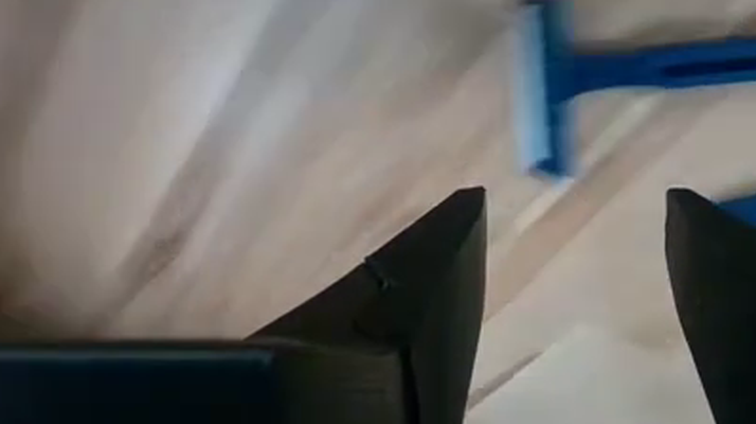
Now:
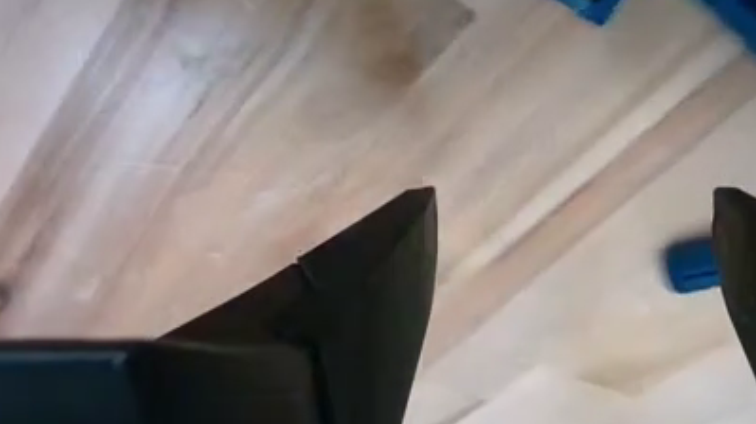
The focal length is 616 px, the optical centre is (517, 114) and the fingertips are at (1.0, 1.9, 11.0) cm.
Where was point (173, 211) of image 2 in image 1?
[295, 179]
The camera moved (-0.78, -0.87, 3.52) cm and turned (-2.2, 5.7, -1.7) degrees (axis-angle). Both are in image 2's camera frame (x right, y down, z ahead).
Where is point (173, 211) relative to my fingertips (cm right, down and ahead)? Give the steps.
Same point in image 1: (295, 179)
Lens distortion: small
Corrected for the turn = (295, 179) rotated by (2.2, -5.7, 1.7) degrees = (222, 150)
Shift in y = 150 - 211 = -61 px
Pixels from centre = 150 - 114 = 36 px
Depth = (focal length * move down - pixels from centre * move ahead) / shift = (616 * (-0.87) - 36 * 3.52) / (-61) = (-535.92 - 126.72) / (-61) = -662.64 / (-61) = 10.9 cm
Right of the camera = (x - centre x) * depth / focal length = (173 - 517) * 10.9 / 616 = -6.1 cm
Down from the camera = (y - centre y) * depth / focal length = (211 - 114) * 10.9 / 616 = 1.7 cm
Offset = (right, down, depth) - fingertips = (-6.1, 1.7, 10.9) - (1.0, 1.9, 11.0) = (-7.1, -0.2, -0.1) cm
Would closing now pinch that exact spot? no
